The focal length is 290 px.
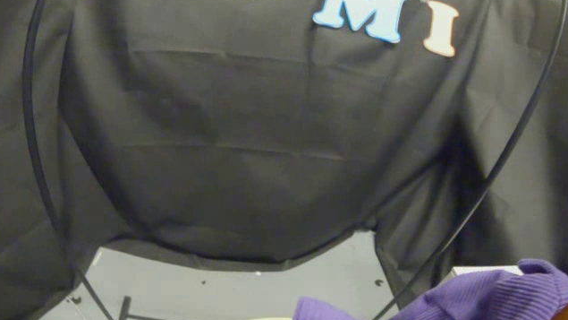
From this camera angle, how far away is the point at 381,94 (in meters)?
1.055

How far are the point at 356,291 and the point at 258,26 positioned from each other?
4.387 feet

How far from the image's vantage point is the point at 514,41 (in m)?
0.930

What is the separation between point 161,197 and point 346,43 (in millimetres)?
968

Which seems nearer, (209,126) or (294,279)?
(209,126)

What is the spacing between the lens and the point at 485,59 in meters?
1.049

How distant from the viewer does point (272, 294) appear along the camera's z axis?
1.123 m

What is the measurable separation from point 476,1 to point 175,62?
1.457 m

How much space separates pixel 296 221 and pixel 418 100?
0.803m

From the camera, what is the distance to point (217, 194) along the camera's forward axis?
1087mm

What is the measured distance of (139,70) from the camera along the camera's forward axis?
32.87 inches

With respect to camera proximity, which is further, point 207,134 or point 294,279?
point 294,279

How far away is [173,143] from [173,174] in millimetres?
137

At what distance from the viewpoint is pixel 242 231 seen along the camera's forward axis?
3.889 ft

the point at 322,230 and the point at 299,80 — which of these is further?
the point at 322,230

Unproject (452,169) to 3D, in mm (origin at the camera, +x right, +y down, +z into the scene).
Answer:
(788, 34, 1178)

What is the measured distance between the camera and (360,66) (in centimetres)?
99.7

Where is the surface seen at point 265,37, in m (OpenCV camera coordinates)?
(-0.069, -0.475, 0.891)

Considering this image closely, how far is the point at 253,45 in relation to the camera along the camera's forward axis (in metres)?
0.893

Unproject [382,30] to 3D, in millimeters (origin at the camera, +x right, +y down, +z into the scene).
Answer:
(372, -595, 977)

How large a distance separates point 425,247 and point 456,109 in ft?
2.475
